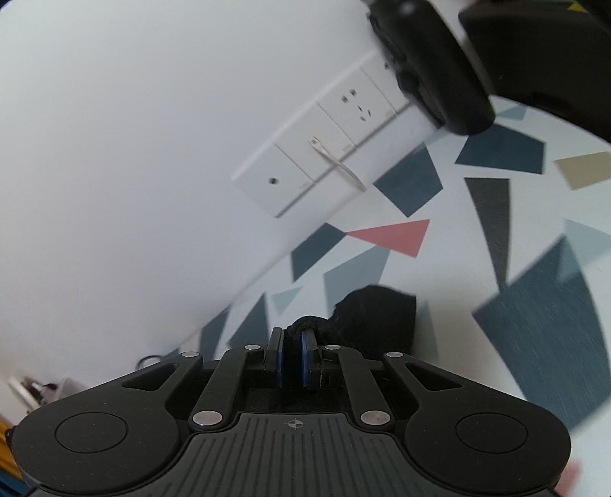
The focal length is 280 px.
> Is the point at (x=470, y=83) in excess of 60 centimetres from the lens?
no
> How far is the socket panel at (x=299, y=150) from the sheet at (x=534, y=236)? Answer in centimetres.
32.6 centimetres or so.
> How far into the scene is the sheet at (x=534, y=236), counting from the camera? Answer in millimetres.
191 millimetres or so.
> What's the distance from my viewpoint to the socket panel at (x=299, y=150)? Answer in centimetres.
Close to 39.6 centimetres.
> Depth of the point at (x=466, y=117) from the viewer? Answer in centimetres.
Its depth is about 29.4 centimetres.
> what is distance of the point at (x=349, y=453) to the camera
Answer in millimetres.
I'd say 46 millimetres.
